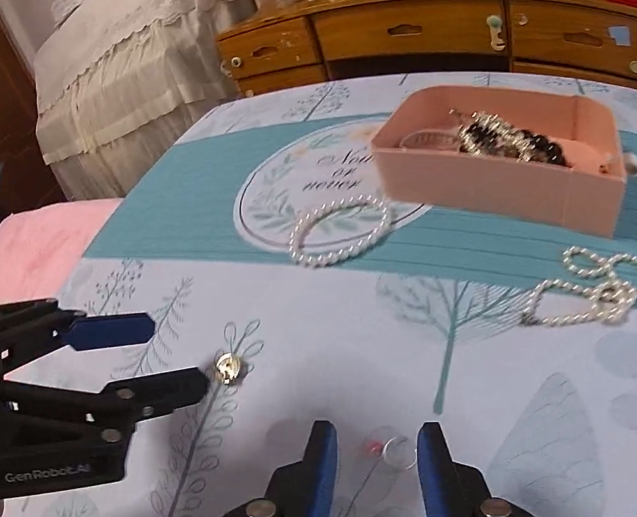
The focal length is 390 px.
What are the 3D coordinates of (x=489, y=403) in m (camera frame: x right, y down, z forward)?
(0.083, 0.069, 0.168)

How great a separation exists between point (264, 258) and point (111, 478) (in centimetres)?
20.5

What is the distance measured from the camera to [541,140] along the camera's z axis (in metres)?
0.276

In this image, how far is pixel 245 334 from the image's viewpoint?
25.1 centimetres

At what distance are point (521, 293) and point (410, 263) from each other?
0.073 meters

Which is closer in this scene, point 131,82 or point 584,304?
point 584,304

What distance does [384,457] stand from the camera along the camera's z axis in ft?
0.548

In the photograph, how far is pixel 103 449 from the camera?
11.1cm

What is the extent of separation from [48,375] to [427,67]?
39.57 inches

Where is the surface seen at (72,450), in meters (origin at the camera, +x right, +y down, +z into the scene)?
(-0.087, 0.058, 0.103)

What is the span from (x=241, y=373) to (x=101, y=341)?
0.089 m

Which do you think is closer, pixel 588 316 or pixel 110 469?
pixel 110 469

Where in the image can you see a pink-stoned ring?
(390, 450)

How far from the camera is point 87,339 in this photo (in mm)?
190

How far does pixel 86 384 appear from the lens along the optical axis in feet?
0.912

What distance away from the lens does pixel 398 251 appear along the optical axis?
0.260 metres

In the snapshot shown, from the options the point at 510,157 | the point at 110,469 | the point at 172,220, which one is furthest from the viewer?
the point at 172,220

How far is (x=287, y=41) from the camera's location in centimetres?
101.2
